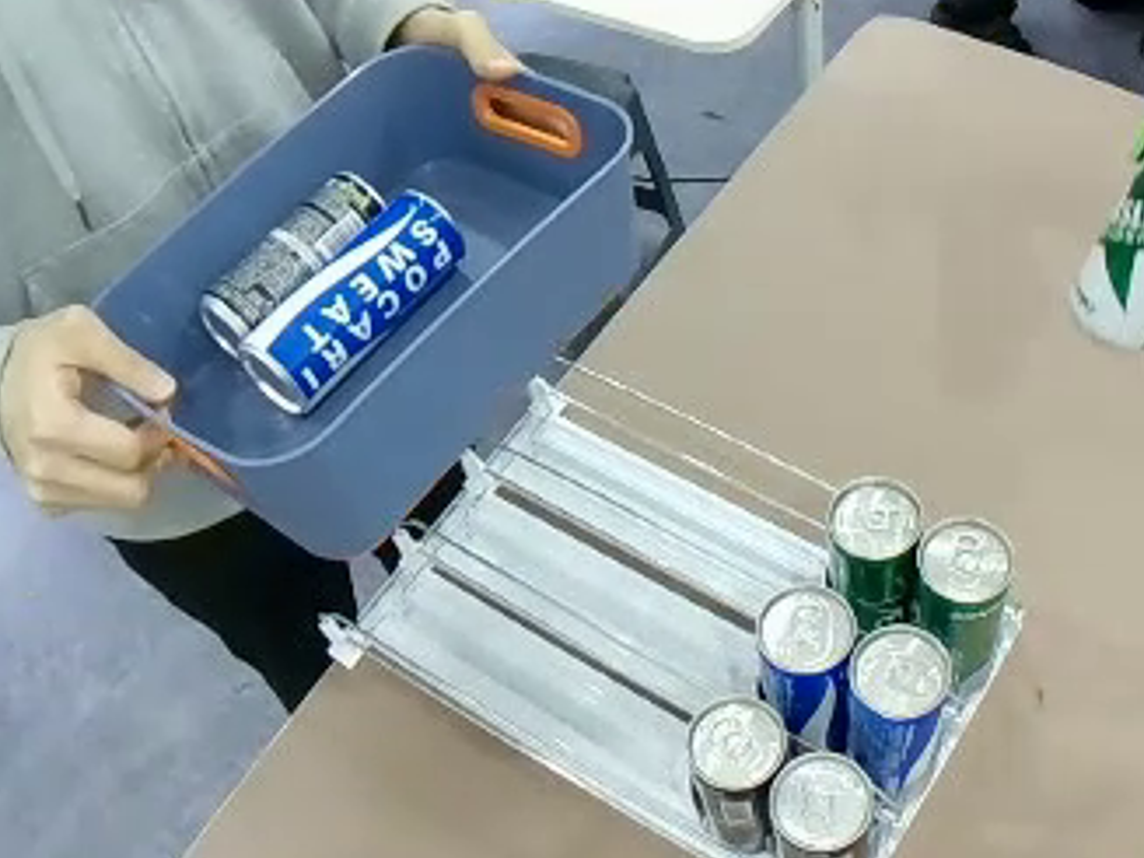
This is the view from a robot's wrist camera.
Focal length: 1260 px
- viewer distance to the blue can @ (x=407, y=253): 67.7 centimeters
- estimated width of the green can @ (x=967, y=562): 4.6 centimeters
